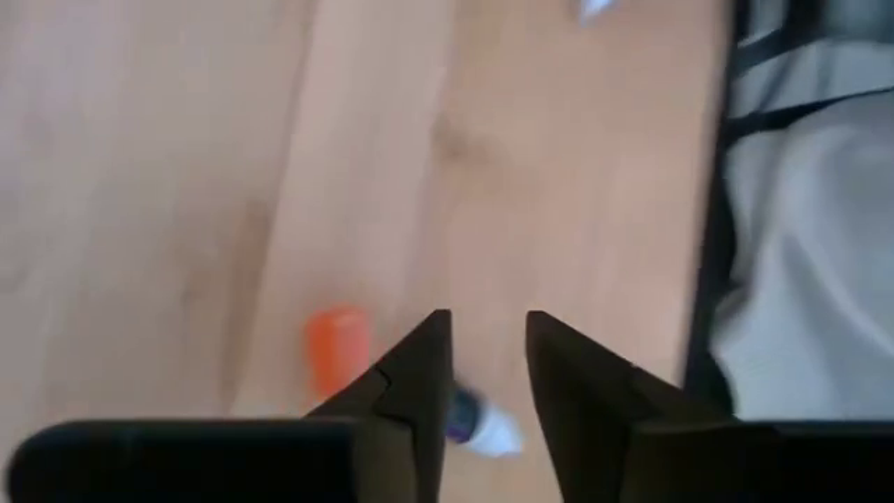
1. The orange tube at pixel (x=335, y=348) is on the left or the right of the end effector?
left
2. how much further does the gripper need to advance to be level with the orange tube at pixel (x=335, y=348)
2.9 cm
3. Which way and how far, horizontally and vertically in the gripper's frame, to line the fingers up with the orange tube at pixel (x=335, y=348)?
left: 4.7 cm; down: 2.2 cm
